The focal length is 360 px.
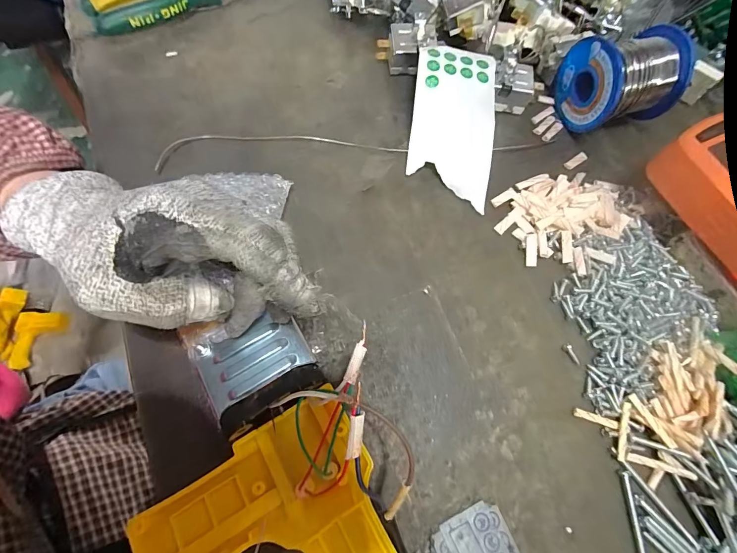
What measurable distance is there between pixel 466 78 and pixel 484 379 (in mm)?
220

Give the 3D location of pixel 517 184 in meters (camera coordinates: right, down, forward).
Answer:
(0.114, -0.071, 0.276)

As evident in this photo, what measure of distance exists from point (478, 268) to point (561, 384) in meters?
0.092

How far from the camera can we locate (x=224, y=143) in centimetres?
28.0

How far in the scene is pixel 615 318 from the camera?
23.8 centimetres

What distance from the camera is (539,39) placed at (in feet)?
0.977

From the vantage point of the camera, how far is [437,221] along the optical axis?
0.880 feet

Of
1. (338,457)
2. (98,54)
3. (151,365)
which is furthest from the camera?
(98,54)

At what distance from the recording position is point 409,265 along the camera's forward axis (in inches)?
10.07

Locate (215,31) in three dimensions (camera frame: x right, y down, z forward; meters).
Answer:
(-0.136, -0.217, 0.319)

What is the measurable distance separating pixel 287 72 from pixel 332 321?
0.222 meters

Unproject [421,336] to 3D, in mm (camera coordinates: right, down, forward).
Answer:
(35, 40, 240)

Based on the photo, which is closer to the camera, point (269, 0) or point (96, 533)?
point (96, 533)

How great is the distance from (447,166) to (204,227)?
188mm

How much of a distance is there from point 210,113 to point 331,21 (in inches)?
5.61

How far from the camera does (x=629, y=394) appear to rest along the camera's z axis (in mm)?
223

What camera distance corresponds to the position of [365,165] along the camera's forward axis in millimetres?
279

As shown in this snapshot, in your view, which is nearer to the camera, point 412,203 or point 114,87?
point 412,203

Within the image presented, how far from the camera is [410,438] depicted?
0.715ft

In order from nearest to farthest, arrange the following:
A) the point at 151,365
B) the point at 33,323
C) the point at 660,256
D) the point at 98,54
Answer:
the point at 151,365 → the point at 660,256 → the point at 98,54 → the point at 33,323

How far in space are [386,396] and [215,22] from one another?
35.2 centimetres

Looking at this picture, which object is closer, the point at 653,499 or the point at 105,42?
the point at 653,499

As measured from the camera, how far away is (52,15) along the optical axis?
2.379 feet
